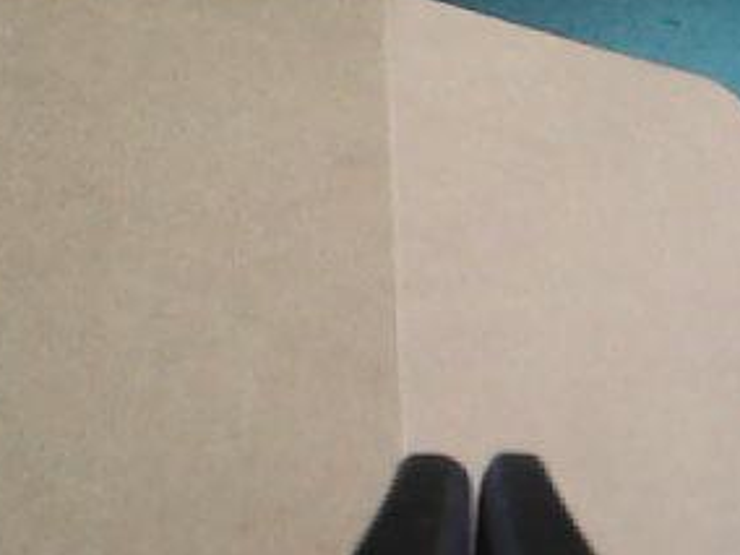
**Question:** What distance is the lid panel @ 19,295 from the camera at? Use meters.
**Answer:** Close to 0.315 meters.

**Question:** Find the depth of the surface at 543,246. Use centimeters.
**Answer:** Maybe 32.8 centimeters.

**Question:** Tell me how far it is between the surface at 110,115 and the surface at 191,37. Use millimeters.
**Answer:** Just about 31 millimeters.

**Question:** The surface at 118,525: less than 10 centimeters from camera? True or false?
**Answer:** False

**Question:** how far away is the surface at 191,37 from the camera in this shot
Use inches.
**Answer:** Close to 13.6 inches.

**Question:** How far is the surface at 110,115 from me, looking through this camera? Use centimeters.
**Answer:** Approximately 33.4 centimeters.

